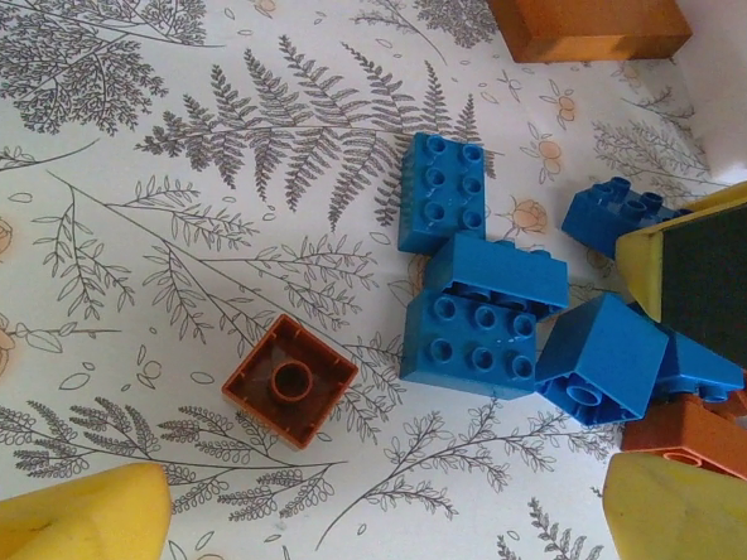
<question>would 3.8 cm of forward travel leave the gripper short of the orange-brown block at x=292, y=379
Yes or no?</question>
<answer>yes</answer>
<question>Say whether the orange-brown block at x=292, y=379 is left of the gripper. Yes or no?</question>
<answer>yes</answer>
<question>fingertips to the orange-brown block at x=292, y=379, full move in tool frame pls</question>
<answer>left by 3.0 cm; down by 2.3 cm; forward by 6.9 cm</answer>
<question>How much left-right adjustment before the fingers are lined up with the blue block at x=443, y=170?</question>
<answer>right by 2.5 cm</answer>
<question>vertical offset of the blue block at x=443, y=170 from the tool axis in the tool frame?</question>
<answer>up by 3.2 cm</answer>
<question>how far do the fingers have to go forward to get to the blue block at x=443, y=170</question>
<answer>around 13.9 cm</answer>
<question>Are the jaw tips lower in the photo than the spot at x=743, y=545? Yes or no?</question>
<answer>no</answer>
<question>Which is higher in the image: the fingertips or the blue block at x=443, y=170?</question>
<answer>the blue block at x=443, y=170</answer>
